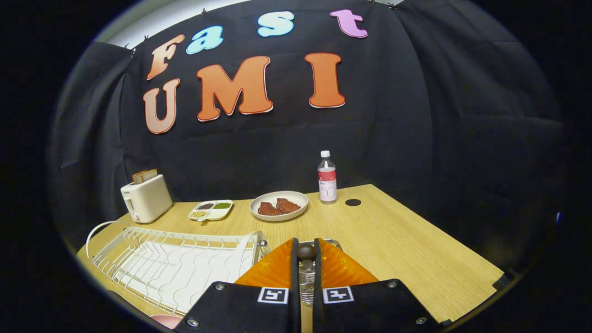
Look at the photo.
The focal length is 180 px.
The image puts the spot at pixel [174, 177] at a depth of 30.3 inches.
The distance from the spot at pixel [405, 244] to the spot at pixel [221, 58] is 41.9 inches.
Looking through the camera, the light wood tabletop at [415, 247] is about 10.7 inches away.
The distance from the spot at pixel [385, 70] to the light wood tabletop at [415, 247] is 34.7 inches.
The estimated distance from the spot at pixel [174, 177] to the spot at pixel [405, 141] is 46.0 inches.
